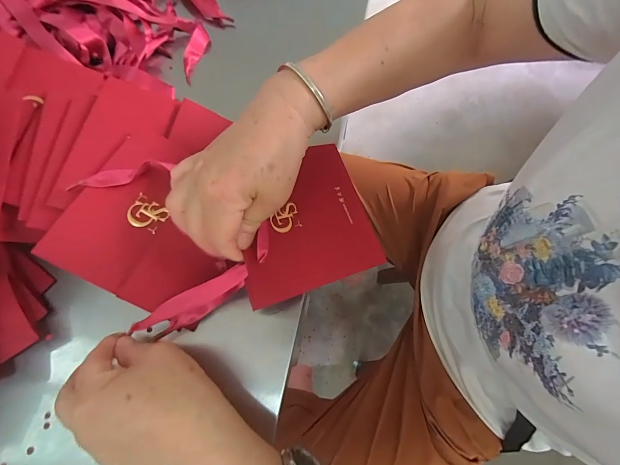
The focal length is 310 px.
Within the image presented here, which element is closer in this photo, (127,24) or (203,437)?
(203,437)

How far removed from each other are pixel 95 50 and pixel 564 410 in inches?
22.49

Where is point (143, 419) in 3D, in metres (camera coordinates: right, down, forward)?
(-0.102, 0.114, 0.187)

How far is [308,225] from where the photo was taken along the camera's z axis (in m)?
0.296

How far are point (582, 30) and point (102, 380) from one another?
399 mm

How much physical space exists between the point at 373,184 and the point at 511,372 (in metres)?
0.308

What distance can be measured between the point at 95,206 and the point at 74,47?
240mm

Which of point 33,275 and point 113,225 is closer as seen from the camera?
point 113,225

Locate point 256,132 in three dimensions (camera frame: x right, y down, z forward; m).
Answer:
(-0.037, -0.069, 0.211)

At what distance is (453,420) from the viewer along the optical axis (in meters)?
0.371

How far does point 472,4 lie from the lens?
0.788 ft

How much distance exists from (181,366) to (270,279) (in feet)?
0.300

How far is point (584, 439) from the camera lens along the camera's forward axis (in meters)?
0.193

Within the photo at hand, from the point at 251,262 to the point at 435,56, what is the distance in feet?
0.767

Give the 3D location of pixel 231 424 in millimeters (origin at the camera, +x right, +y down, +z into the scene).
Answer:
(-49, 121, 193)

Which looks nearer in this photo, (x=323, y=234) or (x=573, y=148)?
(x=573, y=148)

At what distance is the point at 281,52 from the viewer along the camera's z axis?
1.881ft

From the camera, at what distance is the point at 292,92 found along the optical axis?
8.45 inches

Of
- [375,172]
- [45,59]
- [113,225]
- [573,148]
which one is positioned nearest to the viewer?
[573,148]

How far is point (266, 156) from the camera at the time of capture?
208 mm

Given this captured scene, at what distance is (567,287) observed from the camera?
0.224m

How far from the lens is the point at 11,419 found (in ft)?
0.849

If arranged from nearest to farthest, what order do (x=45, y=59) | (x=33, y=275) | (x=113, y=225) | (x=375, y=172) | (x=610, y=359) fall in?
(x=610, y=359) < (x=113, y=225) < (x=33, y=275) < (x=45, y=59) < (x=375, y=172)
